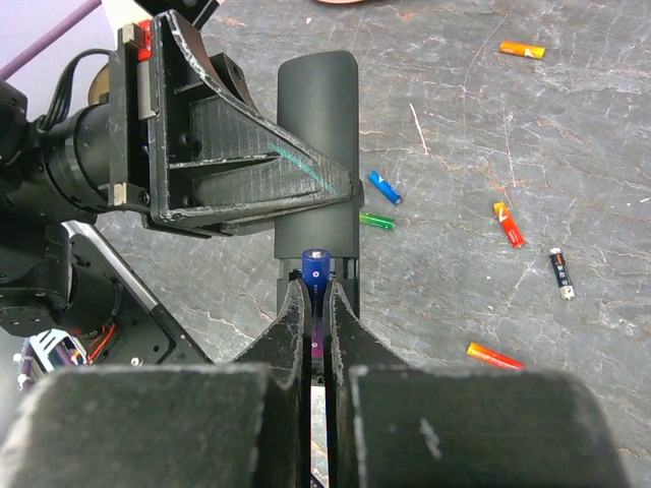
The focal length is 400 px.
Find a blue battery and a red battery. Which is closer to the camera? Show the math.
Blue battery: at (380, 183), depth ≈ 38.8 cm
Red battery: at (500, 207), depth ≈ 35.2 cm
Comparison: 35.2 < 38.8
Closer: red battery
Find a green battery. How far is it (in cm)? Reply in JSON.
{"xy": [378, 221], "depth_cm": 37.5}
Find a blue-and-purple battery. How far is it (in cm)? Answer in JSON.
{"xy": [315, 269], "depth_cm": 14.1}
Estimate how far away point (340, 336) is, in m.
0.096
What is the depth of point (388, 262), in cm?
36.7
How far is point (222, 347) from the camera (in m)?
0.373
